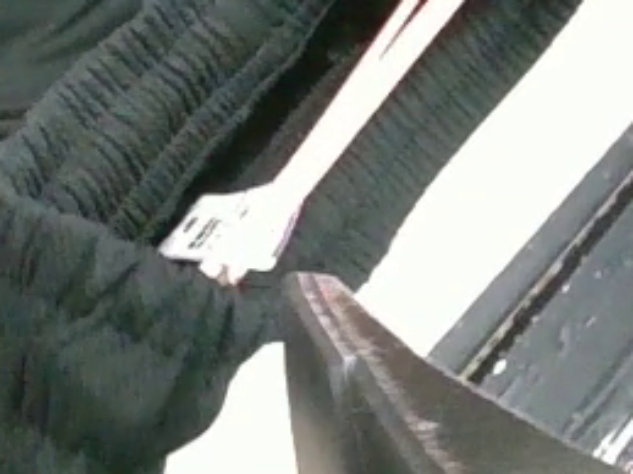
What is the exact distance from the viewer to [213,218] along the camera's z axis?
17.9cm

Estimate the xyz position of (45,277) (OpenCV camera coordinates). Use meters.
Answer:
(-0.043, 0.006, 0.164)

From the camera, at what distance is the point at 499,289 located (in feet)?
1.458

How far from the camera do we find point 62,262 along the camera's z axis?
0.162 meters

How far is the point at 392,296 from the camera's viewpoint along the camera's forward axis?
419 millimetres

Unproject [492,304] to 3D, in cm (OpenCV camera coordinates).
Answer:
(6.8, 2.6, 44.2)

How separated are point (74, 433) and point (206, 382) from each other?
0.89 inches

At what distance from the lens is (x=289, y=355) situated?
0.446ft

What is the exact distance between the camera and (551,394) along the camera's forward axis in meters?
0.450

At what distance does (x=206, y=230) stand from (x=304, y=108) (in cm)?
2.8

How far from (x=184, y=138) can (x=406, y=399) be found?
0.094 meters

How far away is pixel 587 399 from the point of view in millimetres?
459

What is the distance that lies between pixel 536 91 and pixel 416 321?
11.8 cm

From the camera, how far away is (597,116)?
1.578ft

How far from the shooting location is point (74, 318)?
164 mm

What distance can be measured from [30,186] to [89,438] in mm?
42

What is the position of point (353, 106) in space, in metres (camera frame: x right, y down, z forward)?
(0.006, -0.022, 0.177)

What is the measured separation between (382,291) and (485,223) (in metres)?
0.057
